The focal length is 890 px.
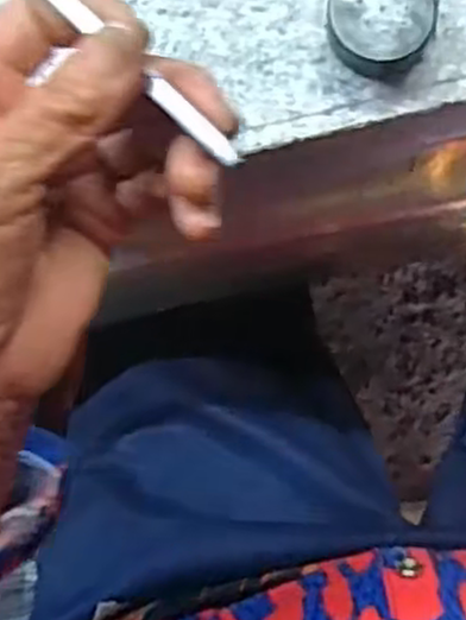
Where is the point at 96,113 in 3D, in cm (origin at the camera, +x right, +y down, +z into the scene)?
(-3.4, -5.0, 22.6)

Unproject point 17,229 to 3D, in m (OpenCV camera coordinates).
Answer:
(-0.051, -0.020, 0.221)

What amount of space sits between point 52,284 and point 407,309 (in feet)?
2.368

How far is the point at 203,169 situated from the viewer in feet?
0.753

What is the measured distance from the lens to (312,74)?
319mm

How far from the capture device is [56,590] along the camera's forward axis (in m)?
0.451

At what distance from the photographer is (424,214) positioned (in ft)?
1.355

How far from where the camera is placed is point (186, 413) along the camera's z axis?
48.0 centimetres

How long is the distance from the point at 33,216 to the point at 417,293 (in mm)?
749

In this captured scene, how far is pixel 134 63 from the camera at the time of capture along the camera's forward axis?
0.745ft

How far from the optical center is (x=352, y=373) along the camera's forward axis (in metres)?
0.920

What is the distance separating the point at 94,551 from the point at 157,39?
0.817ft

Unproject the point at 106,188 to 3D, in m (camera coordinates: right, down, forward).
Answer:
(-0.036, -0.036, 0.261)

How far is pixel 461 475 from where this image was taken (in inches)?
18.27

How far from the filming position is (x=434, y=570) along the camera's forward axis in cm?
36.7
